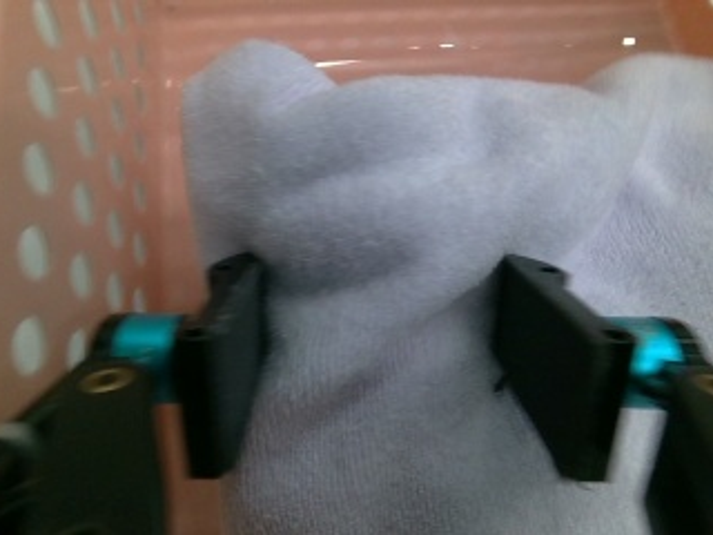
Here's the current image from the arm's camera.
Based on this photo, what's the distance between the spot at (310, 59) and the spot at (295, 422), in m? Approximately 0.134 m.
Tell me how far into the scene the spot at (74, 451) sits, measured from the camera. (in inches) Approximately 2.1 in.
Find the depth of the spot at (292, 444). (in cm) Approximately 9.5 cm.
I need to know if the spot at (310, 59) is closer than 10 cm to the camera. No.
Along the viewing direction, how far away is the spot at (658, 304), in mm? Approximately 135 mm.
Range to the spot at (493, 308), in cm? Approximately 11.3 cm.
